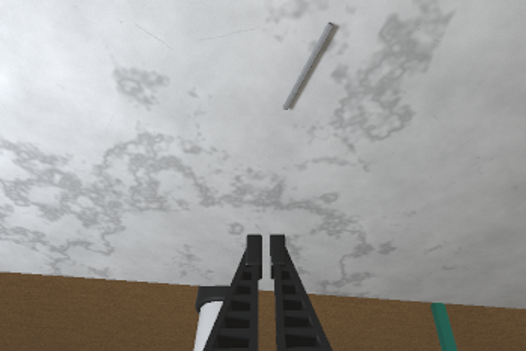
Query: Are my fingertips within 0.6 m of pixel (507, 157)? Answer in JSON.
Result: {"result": true}
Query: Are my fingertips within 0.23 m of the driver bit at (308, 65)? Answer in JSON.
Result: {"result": true}
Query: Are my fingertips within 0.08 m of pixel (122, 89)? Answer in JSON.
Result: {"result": false}
